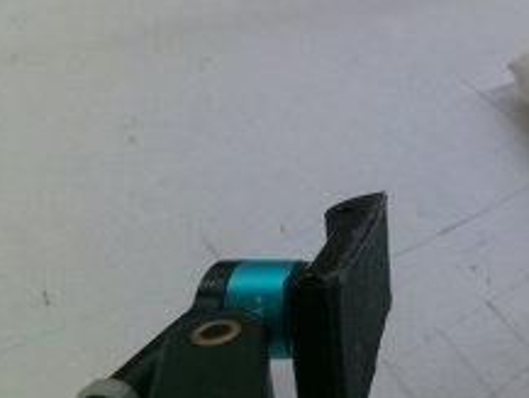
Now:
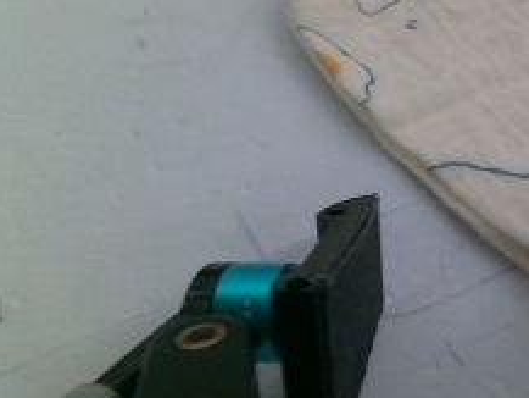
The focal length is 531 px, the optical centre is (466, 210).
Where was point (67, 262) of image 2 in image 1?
[87, 271]
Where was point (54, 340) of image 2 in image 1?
[82, 316]
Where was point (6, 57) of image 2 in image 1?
[37, 154]
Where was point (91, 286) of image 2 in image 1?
[104, 284]
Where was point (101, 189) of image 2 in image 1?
[108, 228]
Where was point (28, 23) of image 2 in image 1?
[51, 132]
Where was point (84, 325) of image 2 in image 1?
[101, 306]
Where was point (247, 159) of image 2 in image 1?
[208, 205]
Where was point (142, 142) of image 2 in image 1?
[135, 199]
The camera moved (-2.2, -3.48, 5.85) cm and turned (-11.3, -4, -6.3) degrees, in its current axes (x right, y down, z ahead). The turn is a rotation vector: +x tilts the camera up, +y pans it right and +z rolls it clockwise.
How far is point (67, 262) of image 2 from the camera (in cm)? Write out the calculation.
Same point in image 1: (87, 271)
Lens distortion: small
With the camera's turn undone = (87, 271) rotated by (11.3, 4, 6.3) degrees = (140, 127)
Shift in y = 127 − 262 = -135 px
Pixels from centre = 127 − 210 = -83 px
Depth = (focal length × move down − pixels from centre × move ahead) ÷ shift = (531 × (-3.48) − (-83) × 5.85) ÷ (-135) = (-1847.88 − (-485.55)) ÷ (-135) = -1362.33 ÷ (-135) = 10.1 cm
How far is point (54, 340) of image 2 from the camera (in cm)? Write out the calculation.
Same point in image 1: (82, 316)
Lens distortion: small
With the camera's turn undone = (82, 316) rotated by (11.3, 4, 6.3) degrees = (137, 170)
Shift in y = 170 − 340 = -170 px
Pixels from centre = 170 − 210 = -40 px
Depth = (focal length × move down − pixels from centre × move ahead) ÷ shift = (531 × (-3.48) − (-40) × 5.85) ÷ (-170) = (-1847.88 − (-234)) ÷ (-170) = -1613.88 ÷ (-170) = 9.5 cm
